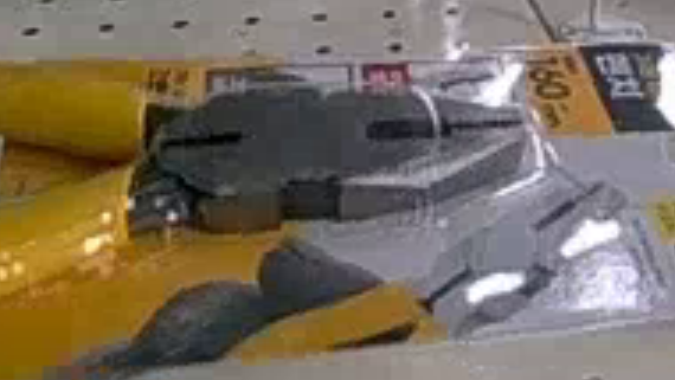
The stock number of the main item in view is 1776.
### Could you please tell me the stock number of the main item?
Stock number 1776

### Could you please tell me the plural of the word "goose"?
It is "geese".

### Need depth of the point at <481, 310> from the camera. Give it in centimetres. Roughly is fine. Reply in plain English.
12 cm, roughly.

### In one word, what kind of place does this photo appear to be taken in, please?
Shop

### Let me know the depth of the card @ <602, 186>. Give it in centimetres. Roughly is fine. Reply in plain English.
Roughly 13 cm.

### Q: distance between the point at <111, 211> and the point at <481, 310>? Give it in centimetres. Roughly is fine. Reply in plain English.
Roughly 6 cm.

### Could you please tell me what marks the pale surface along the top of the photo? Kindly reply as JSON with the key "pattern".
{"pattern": "small dark holes"}

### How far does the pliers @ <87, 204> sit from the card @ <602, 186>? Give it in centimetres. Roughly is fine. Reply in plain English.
I'd say 8 cm.

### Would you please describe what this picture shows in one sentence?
A pair of pliers with yellow handles and dark grey metal jaws lies in clear plastic packaging with a printed backing.

